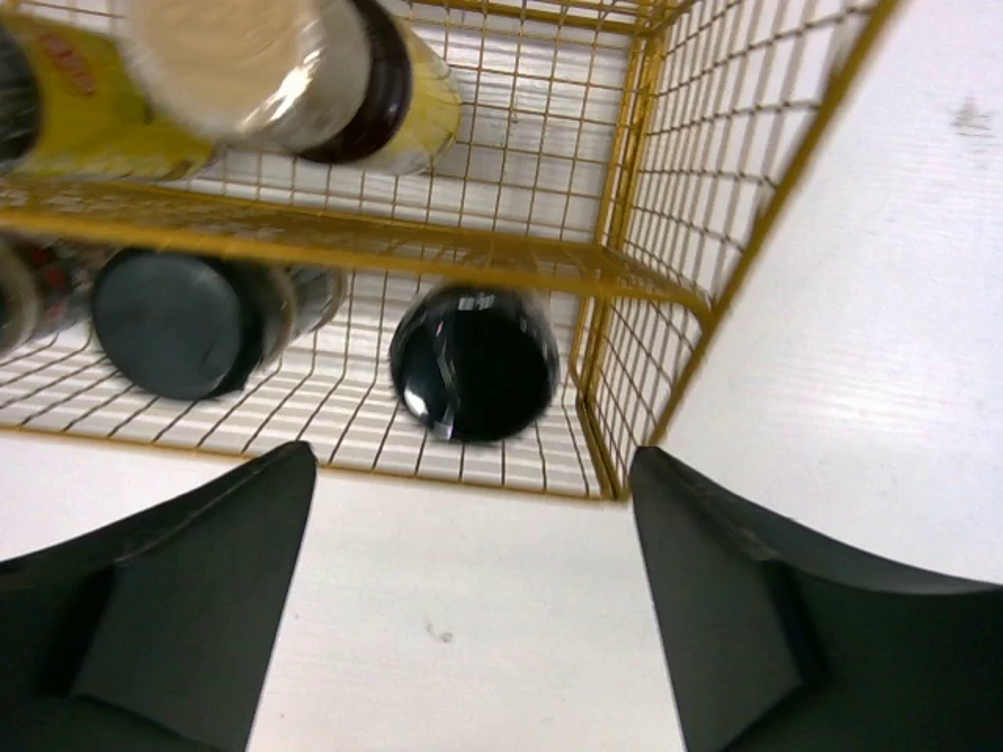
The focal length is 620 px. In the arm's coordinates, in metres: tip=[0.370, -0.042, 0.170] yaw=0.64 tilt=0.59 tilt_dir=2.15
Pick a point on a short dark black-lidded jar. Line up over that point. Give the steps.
Short dark black-lidded jar: pixel (475, 368)
Where the gripper would land: (472, 455)
Offset right in the picture ~ 0.000 m
Offset up in the picture ~ 0.022 m
Picture right, in the arm's axes = (cos(yaw), sin(yaw)) = (cos(0.64), sin(0.64)) = (0.802, 0.597)
Picture up, in the arm's axes = (-sin(yaw), cos(yaw)) = (-0.597, 0.802)
Move = offset right * picture right + offset up * picture up = 0.000 * (0.802, 0.597) + 0.022 * (-0.597, 0.802) = (-0.013, 0.018) m
New position = tip + move = (0.370, -0.042) + (-0.013, 0.018) = (0.357, -0.024) m
Length of the move = sqrt((-0.013)**2 + 0.018**2) = 0.022 m
Already lined up (within 0.02 m)? 0.022 >= 0.02, so no
